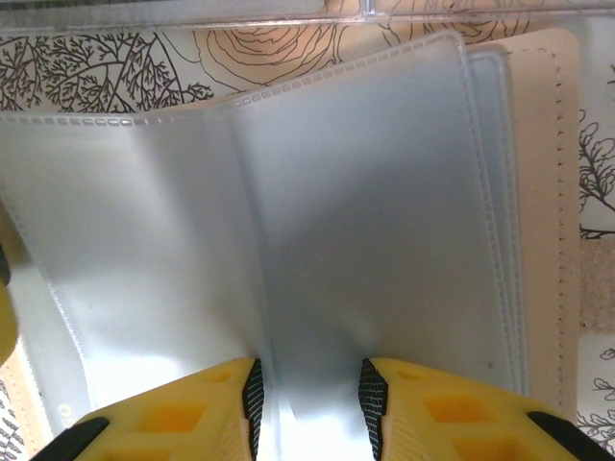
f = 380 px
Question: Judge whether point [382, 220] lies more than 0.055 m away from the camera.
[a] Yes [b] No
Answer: a

